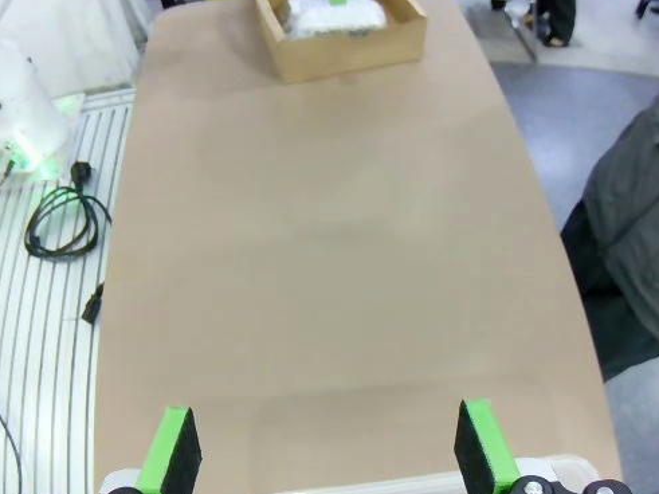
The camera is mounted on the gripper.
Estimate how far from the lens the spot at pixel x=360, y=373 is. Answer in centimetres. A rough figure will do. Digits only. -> 52
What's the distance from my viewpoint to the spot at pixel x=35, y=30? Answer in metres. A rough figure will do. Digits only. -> 1.61
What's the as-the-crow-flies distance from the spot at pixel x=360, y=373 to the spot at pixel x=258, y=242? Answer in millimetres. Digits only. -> 207
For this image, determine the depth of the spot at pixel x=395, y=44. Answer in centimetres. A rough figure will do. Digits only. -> 74
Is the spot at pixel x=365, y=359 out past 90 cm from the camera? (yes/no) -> No
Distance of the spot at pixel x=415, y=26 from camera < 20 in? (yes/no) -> No
